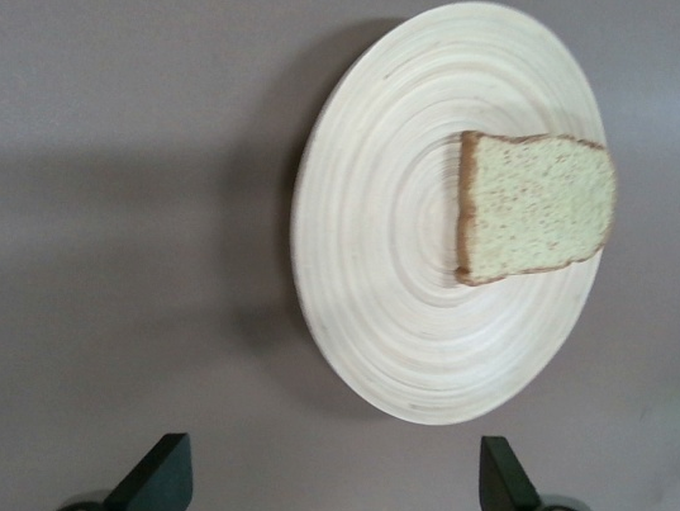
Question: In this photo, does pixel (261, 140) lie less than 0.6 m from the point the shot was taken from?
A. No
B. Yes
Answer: B

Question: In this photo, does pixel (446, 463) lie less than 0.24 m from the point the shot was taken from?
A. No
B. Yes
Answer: A

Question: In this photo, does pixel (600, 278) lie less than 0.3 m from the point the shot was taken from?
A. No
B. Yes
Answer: A

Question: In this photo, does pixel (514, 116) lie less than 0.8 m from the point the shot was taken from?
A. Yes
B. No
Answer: A

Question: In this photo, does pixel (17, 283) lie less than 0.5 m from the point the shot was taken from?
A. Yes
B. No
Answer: A

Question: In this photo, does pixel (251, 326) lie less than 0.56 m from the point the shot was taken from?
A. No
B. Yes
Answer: B

